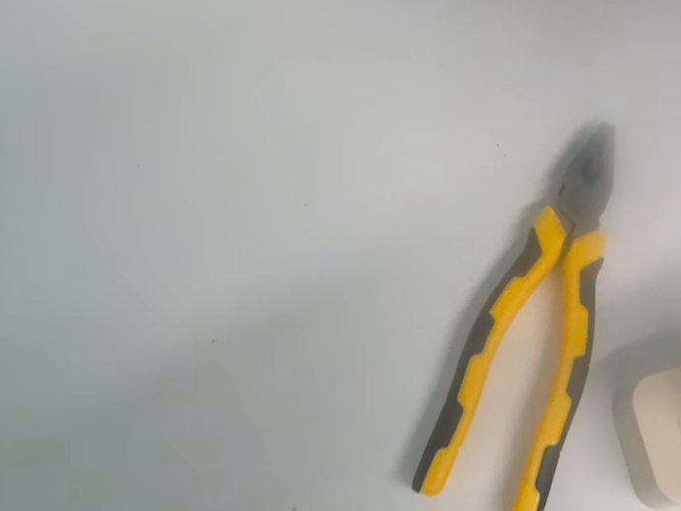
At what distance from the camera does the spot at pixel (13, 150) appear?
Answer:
From the lens, the spot at pixel (13, 150) is about 13.6 inches away.
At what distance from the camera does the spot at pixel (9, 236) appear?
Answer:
From the lens, the spot at pixel (9, 236) is about 13.0 inches away.
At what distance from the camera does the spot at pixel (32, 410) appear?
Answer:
From the lens, the spot at pixel (32, 410) is about 11.9 inches away.
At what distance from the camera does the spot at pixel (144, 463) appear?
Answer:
From the lens, the spot at pixel (144, 463) is about 11.3 inches away.
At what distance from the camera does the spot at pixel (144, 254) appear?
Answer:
From the lens, the spot at pixel (144, 254) is about 12.6 inches away.
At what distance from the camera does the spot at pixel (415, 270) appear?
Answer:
From the lens, the spot at pixel (415, 270) is about 11.7 inches away.
